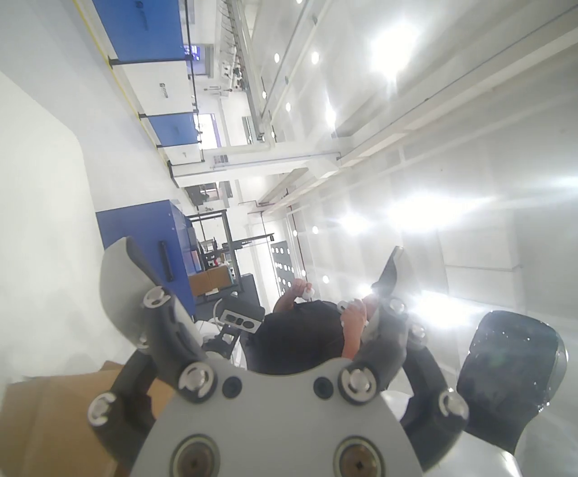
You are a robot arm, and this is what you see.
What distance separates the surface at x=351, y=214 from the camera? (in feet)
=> 21
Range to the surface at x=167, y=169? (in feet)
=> 19
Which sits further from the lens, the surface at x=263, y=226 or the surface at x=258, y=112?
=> surface at x=263, y=226
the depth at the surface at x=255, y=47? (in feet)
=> 18
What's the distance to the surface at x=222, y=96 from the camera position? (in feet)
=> 21
